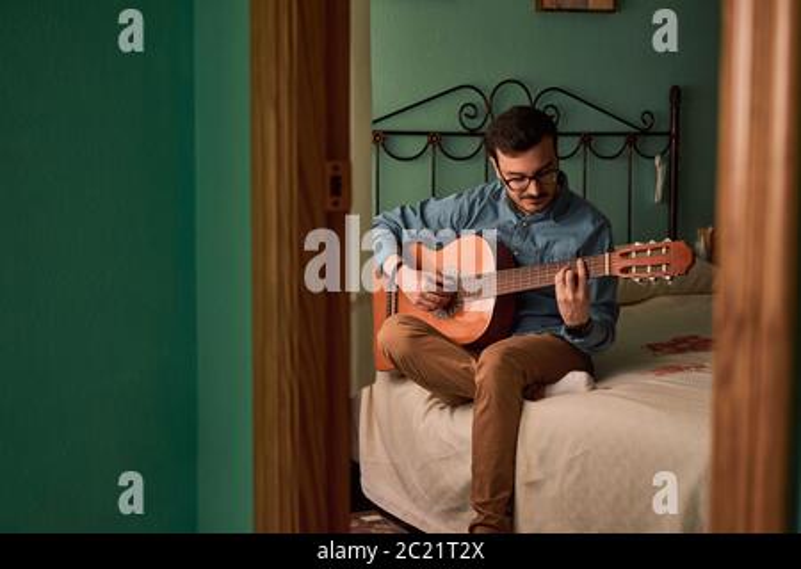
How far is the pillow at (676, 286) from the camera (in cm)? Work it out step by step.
Opposite edges: (618, 288), (715, 273)
Actual size: about 37.2 cm
Apparent size = sqrt((715 - 618)^2 + (288 - 273)^2) = 98 px
Focal length: about 1050 px
Distance = focal length * actual size / apparent size = 1050 * 37.2 / 98 = 398.6 cm
